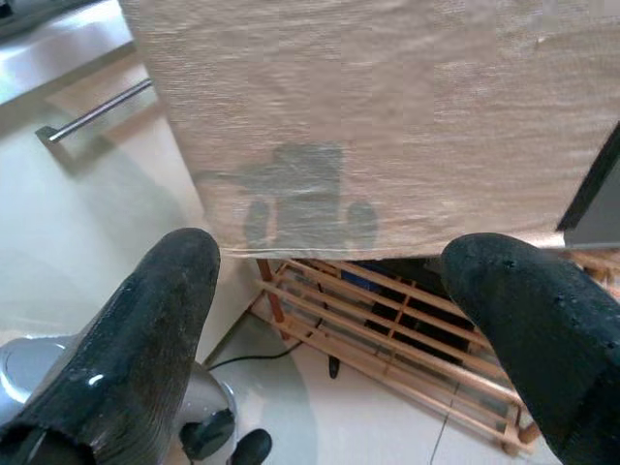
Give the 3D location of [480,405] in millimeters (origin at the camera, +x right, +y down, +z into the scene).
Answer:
(337, 350, 769)

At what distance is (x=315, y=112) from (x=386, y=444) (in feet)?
2.394

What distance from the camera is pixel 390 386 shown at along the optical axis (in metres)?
0.822

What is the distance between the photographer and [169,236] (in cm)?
9.2

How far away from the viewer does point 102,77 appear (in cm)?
46.9

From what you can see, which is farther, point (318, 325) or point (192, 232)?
point (318, 325)

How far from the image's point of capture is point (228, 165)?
30.9cm

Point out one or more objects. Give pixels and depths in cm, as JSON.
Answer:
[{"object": "rack", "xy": [408, 338], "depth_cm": 78.0}, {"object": "sheet", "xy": [387, 97], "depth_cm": 24.7}]

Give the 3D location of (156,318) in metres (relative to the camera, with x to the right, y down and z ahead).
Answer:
(-0.026, 0.015, 0.066)

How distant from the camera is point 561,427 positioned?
6.7cm

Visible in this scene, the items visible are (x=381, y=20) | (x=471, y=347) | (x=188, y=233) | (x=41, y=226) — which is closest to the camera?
(x=188, y=233)

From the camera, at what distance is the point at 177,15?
0.774 ft

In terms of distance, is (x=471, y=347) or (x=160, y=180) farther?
(x=471, y=347)

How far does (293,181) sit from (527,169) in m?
0.170

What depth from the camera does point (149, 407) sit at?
0.209 ft

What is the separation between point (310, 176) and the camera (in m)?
0.306

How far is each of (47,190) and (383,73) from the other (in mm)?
426

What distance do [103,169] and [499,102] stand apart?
471 millimetres
